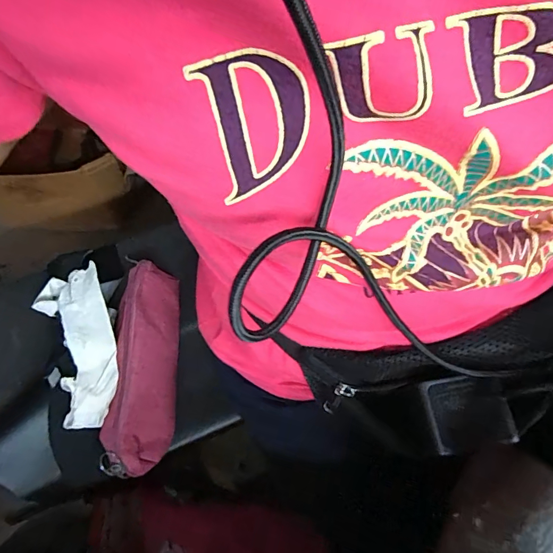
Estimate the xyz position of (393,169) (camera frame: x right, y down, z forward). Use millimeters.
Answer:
(50, -45, 178)

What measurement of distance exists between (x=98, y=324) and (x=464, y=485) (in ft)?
1.231

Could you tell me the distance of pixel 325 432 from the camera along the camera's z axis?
379 mm

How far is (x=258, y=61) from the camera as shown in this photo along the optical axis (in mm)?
152

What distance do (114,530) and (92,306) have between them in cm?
32.9

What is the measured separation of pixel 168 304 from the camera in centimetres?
49.5

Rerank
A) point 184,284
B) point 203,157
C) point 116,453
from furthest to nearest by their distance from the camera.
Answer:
point 184,284 → point 116,453 → point 203,157

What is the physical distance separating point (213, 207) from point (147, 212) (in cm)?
103.1

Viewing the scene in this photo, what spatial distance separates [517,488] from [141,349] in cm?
35.1

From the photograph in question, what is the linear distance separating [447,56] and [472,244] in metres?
0.101

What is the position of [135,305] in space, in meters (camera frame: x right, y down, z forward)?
(-0.152, 0.031, 0.453)

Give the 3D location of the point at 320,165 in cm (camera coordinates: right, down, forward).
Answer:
(1.8, -4.6, 17.2)

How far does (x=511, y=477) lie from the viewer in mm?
234

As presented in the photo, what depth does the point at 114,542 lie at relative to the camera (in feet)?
1.836

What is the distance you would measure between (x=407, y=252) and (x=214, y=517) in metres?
0.486

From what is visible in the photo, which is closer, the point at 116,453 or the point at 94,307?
the point at 116,453

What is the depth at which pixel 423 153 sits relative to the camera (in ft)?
0.571

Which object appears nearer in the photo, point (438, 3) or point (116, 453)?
point (438, 3)

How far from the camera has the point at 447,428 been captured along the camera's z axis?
0.855 feet

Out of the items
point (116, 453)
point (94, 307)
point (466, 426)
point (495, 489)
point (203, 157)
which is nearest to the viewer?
point (203, 157)

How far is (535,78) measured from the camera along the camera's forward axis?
0.153 meters

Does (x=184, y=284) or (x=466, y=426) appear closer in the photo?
(x=466, y=426)

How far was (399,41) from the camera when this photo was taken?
13.7 cm
